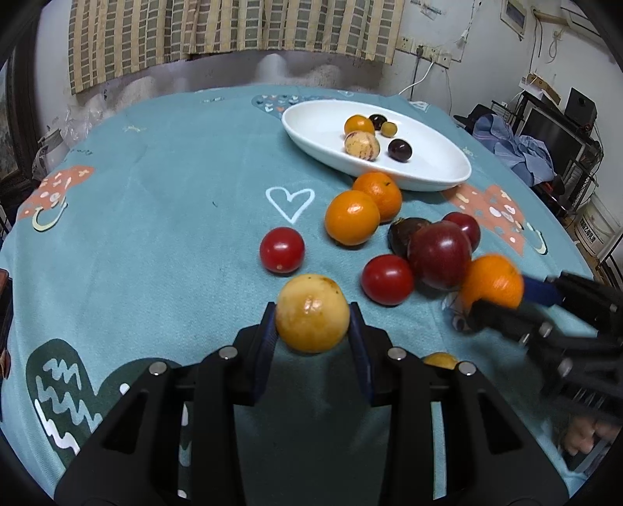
Please say whether the yellow fruit at (312, 313) appears left or right of the teal cloth at (148, 266) in the photo.
right
Express, in the camera's frame, the shift needed to bring the small red tomato at (386, 276) to the location of the yellow fruit at (312, 313): left/right, up/down, forward/back. I need it in metres. Positive means left and up and forward.
[0.043, -0.011, -0.035]
Based on the photo, is the yellow fruit at (312, 313) too wide to grip with fingers that open to 0.014 metres?
Yes.
Is the teal cloth at (148, 266) to the right of the white plate at (438, 166) or to the left of it, in the image?
left
With the teal cloth at (148, 266) as the goal, is the required motion of the dark brown fruit at (399, 234) to the left or to the right in the image?
left
